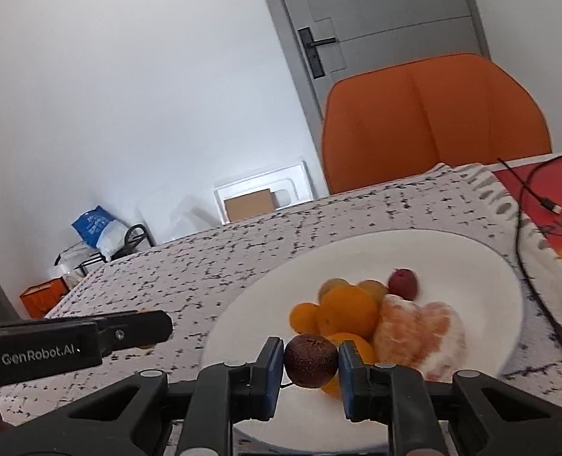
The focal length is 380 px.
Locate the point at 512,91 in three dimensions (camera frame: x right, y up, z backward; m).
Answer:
(0.466, 0.292, -0.654)

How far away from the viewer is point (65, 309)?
1.737ft

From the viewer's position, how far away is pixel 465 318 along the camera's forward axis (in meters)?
0.222

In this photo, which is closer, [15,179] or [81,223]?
[81,223]

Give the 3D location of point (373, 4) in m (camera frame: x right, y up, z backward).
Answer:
(0.382, 0.988, -1.450)

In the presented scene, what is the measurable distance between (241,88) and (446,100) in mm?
1173

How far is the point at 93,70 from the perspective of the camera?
1.764m

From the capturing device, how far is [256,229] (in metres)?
0.538

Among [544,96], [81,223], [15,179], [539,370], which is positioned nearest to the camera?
[539,370]

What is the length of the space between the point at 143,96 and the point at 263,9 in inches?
28.80

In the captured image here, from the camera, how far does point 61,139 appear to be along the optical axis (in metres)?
1.946

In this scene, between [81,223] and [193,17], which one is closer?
[193,17]

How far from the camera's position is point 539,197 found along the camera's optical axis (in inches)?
13.22

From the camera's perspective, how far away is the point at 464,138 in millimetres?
730

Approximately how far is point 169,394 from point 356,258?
24.5 cm

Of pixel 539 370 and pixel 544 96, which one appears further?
pixel 544 96

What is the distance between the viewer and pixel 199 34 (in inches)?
64.14

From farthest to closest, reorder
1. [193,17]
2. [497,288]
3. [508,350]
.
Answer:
[193,17], [497,288], [508,350]

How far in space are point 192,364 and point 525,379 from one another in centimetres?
25.1

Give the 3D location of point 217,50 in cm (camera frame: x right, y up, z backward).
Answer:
(-30.9, 83.0, -165.3)

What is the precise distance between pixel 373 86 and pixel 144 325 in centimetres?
72.2

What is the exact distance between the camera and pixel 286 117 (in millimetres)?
1729

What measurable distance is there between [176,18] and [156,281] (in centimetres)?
158.8
